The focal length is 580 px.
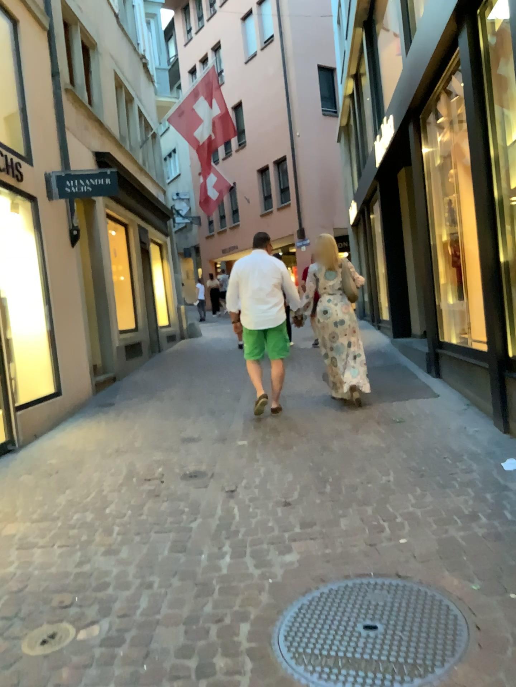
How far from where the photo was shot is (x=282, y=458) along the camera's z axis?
13.9 ft

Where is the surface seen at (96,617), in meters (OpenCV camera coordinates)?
(-0.67, 1.17, 2.40)

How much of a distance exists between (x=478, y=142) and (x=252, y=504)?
9.69ft

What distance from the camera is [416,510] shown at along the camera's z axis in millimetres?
3045

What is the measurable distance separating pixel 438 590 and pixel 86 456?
3.19 meters

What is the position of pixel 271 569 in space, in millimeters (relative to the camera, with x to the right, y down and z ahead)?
(67, 1068, 2641)

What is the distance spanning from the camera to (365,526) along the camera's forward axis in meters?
2.94

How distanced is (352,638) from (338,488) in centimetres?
145

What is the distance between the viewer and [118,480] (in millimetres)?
4062

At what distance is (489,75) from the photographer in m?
4.11

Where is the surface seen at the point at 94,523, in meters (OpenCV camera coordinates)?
(-0.95, 1.09, 3.35)

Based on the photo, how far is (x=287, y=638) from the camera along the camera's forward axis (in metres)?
2.10

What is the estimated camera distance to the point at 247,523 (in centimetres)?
317

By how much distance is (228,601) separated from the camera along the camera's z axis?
2420 millimetres

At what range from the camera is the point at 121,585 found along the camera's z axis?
2.64 m

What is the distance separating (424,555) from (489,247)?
7.74 feet
